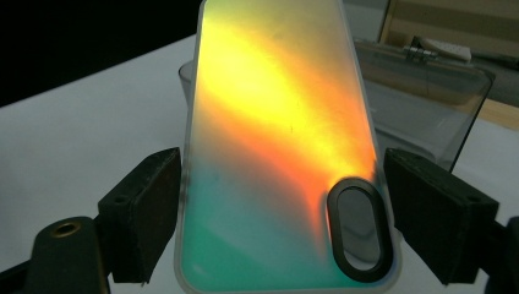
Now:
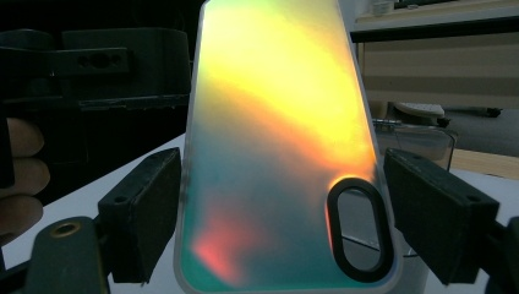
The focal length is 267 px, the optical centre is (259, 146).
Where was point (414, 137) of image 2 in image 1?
[445, 74]
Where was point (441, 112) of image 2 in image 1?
[468, 57]
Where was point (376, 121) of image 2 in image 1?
[408, 50]
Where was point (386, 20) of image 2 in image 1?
out of view
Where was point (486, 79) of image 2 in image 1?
out of view
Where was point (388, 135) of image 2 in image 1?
[418, 68]
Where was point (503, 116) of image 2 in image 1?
out of view
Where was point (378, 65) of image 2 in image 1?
out of view
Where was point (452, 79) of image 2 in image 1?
[495, 18]
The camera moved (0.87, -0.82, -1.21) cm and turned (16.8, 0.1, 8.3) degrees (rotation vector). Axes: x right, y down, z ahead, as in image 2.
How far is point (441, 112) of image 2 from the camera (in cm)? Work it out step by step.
Same point in image 1: (468, 57)
Lens distortion: small
Without the rotation = (468, 57) rotated by (-16.8, -0.1, -8.3) degrees = (445, 111)
Parallax in x = 445 - 441 = 4 px, too small to triangulate
Estimated depth ≈ 163.1 cm
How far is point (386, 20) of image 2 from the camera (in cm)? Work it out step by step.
Same point in image 1: out of view, so can't triangulate
Estimated depth ≈ 114.4 cm
